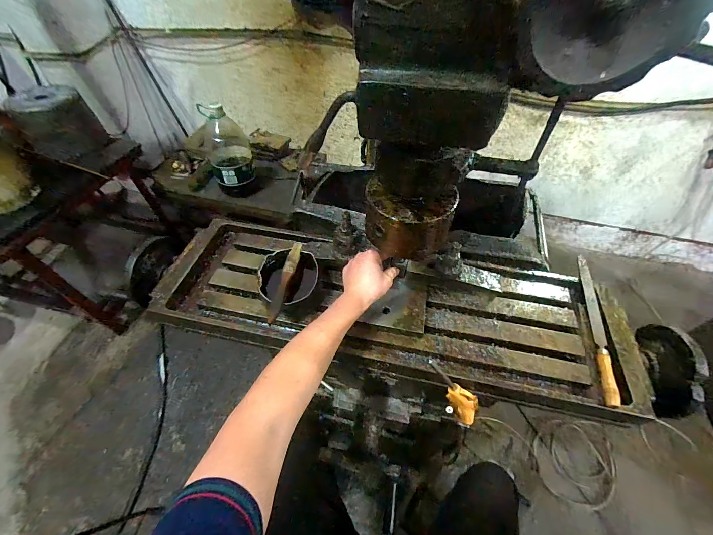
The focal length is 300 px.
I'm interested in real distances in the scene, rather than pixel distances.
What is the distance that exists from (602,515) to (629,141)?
148.5 cm

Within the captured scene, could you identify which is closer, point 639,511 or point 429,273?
point 429,273

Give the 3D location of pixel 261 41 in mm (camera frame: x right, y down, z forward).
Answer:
(-450, -1068, 1434)

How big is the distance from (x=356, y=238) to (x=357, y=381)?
0.297 m

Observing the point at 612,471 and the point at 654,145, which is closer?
the point at 612,471

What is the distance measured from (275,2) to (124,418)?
6.140 ft

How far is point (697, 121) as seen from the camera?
118.7cm

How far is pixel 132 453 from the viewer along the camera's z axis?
1.132 meters

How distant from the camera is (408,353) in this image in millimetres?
498

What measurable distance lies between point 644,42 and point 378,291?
36.0 centimetres

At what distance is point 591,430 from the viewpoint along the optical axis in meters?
1.163

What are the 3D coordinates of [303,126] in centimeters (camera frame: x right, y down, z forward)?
(-27.8, -73.8, 159.2)

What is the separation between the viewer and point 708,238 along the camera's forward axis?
62.35 inches

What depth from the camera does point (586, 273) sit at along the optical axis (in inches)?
22.54

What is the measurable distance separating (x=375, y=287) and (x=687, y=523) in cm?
162.3

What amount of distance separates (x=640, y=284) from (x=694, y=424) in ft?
2.675

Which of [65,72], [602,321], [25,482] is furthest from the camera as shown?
[65,72]

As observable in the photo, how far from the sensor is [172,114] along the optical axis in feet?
5.976

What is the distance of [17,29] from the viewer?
1519mm

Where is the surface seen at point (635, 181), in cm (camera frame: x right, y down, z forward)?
(133.2, -40.9, 144.7)

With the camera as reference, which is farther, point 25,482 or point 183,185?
point 183,185

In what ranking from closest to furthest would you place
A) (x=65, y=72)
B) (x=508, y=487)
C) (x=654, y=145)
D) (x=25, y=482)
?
1. (x=508, y=487)
2. (x=25, y=482)
3. (x=654, y=145)
4. (x=65, y=72)

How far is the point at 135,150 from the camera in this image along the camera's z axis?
169.6 centimetres
